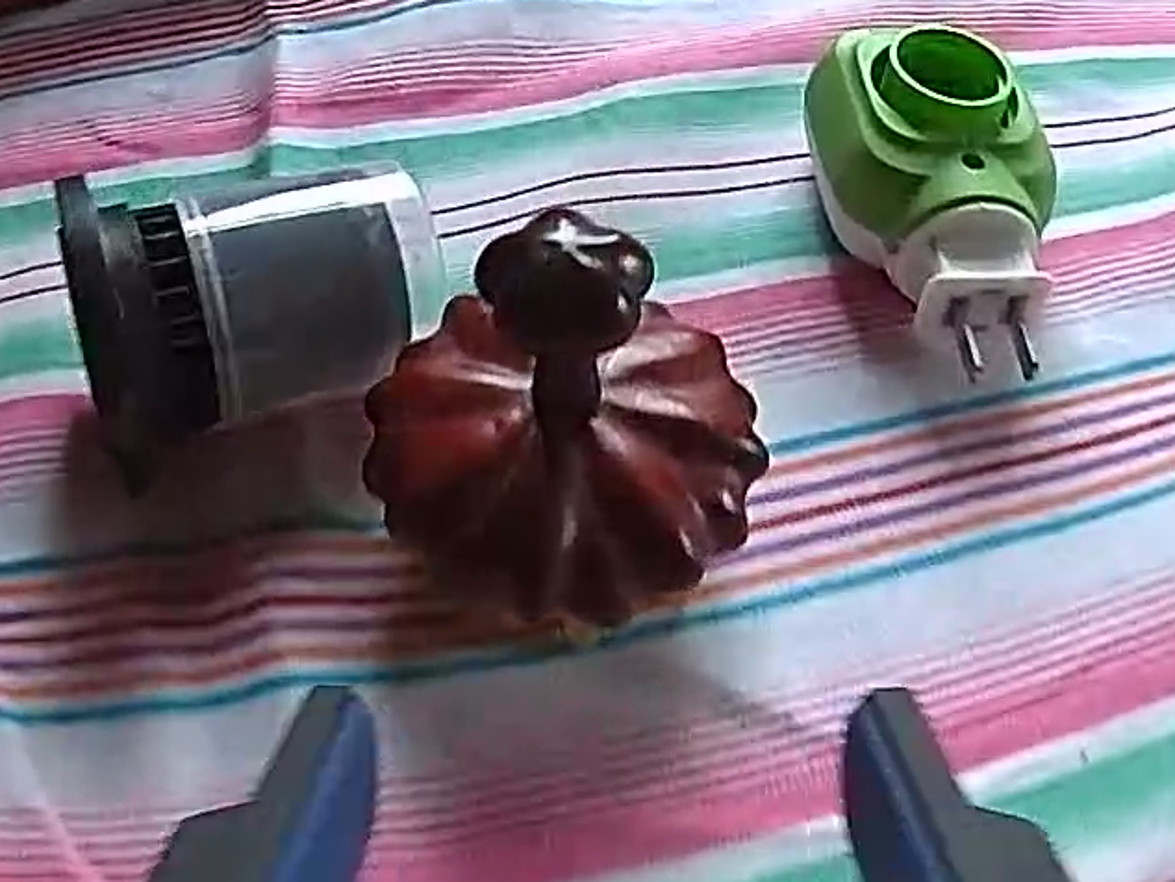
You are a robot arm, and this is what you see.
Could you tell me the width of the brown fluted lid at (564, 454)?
2.3 in

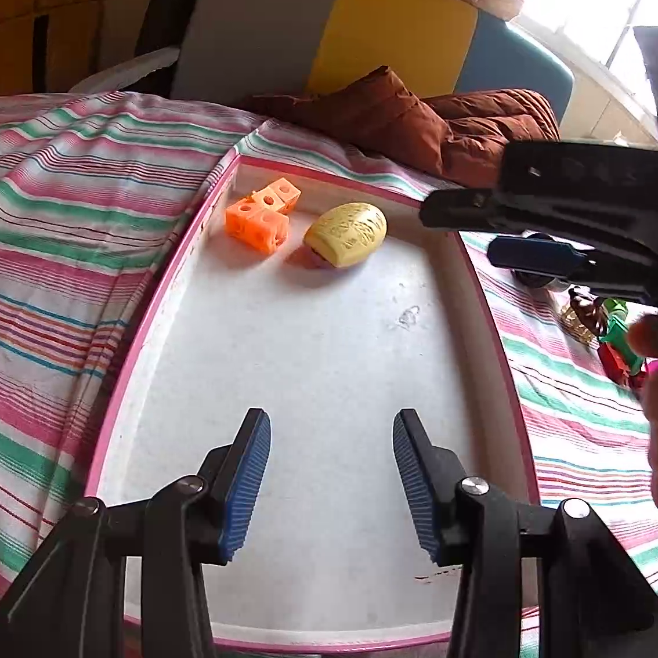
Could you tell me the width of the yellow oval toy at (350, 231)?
1.6 in

